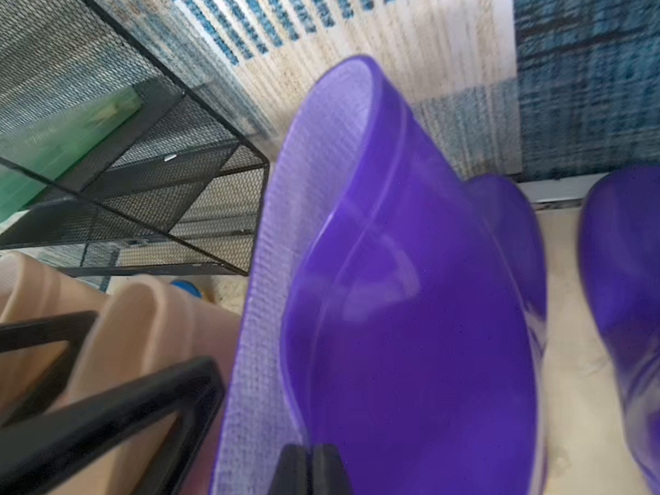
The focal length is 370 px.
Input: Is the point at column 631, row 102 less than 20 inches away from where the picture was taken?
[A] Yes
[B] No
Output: [A] Yes
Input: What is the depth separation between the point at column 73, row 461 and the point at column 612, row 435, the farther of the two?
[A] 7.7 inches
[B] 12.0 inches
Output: [A] 7.7 inches
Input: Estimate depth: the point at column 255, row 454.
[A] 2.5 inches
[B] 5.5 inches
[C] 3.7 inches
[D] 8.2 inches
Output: [C] 3.7 inches
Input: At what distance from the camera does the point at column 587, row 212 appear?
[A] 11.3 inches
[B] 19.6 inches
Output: [A] 11.3 inches
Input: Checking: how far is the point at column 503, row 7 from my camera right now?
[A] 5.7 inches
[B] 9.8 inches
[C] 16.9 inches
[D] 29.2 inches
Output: [B] 9.8 inches
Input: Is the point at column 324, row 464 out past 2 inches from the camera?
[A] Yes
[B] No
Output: [A] Yes
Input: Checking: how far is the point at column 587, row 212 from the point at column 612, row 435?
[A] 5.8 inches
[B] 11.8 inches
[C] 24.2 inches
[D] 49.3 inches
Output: [A] 5.8 inches
